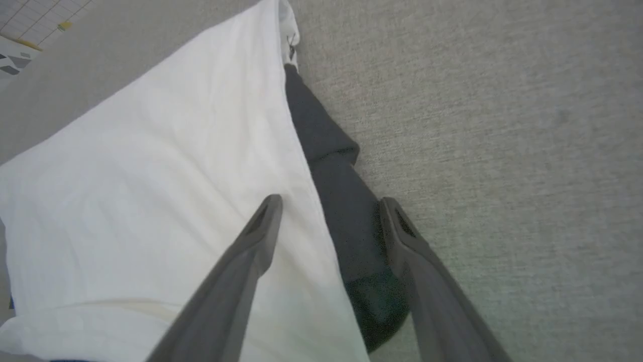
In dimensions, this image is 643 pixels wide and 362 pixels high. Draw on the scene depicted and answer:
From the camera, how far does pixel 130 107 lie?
18.1cm

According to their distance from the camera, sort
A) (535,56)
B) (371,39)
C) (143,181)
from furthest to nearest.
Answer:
(143,181)
(371,39)
(535,56)

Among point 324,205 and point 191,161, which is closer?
point 324,205

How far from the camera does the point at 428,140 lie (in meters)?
0.114

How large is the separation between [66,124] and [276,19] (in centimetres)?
26.1

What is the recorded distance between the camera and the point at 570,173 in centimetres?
9.5

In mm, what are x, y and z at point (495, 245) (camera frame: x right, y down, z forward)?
(71, 27, 101)

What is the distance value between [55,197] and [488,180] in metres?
0.318

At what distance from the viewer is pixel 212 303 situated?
0.200 feet

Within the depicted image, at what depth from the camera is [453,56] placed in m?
0.116

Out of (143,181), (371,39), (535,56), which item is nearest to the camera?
(535,56)

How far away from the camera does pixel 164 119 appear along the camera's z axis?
166 mm

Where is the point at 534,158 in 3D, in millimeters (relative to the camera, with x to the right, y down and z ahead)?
(87, -9, 100)

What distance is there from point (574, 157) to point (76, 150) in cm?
32.6

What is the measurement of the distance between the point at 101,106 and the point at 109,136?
34 millimetres

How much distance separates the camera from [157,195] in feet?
0.530

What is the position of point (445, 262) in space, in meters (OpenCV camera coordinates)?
(0.053, 0.035, 0.106)

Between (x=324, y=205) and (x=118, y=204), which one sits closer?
(x=324, y=205)

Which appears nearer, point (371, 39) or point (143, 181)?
point (371, 39)

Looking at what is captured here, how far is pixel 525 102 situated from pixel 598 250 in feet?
0.210

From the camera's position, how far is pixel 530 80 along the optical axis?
0.339 feet

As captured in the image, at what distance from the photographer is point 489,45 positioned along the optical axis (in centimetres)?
11.1

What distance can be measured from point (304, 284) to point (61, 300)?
0.706 feet
